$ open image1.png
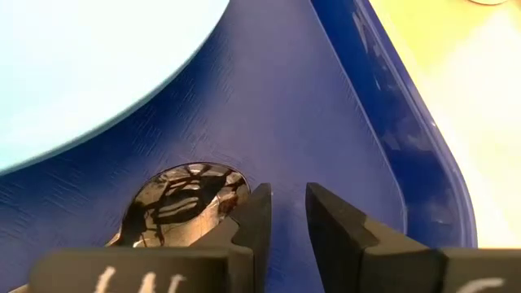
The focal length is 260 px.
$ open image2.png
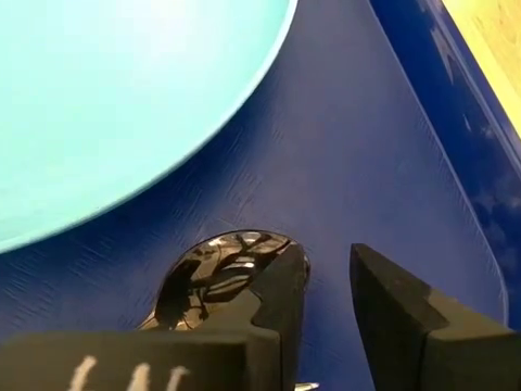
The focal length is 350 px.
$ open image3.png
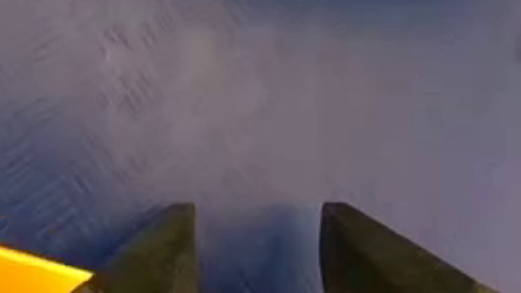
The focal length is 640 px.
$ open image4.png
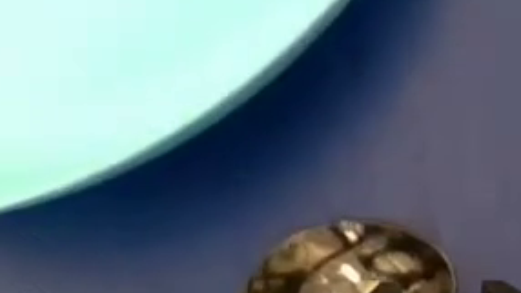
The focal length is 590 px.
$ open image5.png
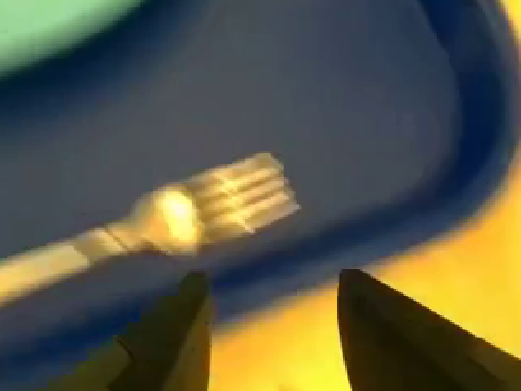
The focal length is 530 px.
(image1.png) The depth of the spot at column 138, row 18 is 5.3 inches.
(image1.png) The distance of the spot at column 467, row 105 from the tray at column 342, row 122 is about 3.8 inches.
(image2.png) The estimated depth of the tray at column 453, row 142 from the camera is 5.8 inches.
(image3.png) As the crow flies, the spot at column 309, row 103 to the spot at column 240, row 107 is 0.5 inches.
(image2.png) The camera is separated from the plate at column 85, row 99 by 5.7 inches.
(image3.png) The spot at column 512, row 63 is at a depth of 5.4 inches.
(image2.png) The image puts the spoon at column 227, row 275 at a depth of 4.8 inches.
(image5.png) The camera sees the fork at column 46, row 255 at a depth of 7.5 inches.
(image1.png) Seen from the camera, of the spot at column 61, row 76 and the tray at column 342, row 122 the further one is the tray at column 342, row 122.
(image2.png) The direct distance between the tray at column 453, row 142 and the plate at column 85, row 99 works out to 6.1 inches.
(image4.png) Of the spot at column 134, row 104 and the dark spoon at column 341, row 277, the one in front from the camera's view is the dark spoon at column 341, row 277.
